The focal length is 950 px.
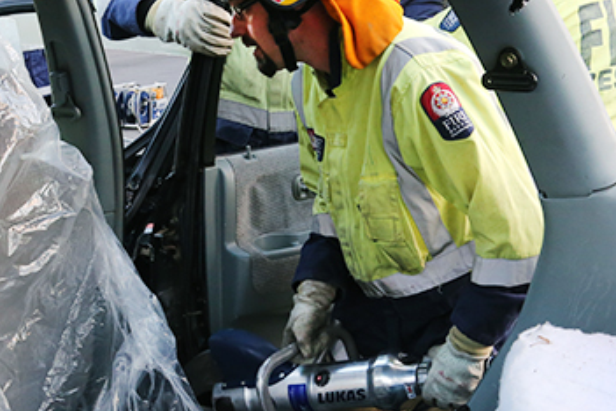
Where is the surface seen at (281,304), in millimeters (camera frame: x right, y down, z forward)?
(-105, 384, 3655)

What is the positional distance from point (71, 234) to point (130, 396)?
19.5 inches

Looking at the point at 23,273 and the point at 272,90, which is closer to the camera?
the point at 23,273

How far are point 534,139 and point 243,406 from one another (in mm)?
1144

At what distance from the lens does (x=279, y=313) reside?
3.67 m

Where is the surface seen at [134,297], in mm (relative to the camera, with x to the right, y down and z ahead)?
(-509, 270, 2722)

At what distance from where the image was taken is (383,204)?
271 centimetres

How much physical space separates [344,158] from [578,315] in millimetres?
1023

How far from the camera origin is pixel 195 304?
3433 mm

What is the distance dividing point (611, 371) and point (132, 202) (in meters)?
2.53

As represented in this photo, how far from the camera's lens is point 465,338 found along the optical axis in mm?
2462

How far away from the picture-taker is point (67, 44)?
314 centimetres

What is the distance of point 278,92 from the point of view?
413cm

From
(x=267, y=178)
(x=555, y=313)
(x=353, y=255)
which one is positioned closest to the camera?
(x=555, y=313)

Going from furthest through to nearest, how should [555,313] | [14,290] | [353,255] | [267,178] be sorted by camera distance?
[267,178] > [353,255] > [14,290] > [555,313]

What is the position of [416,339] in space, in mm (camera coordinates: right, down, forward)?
(324, 407, 2899)

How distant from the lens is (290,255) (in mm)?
3656

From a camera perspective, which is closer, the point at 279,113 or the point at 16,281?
the point at 16,281

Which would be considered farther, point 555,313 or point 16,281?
point 16,281

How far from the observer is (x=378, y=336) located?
299 centimetres

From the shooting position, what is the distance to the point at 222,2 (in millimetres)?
2944

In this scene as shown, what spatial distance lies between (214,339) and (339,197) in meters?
0.63

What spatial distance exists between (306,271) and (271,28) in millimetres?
800
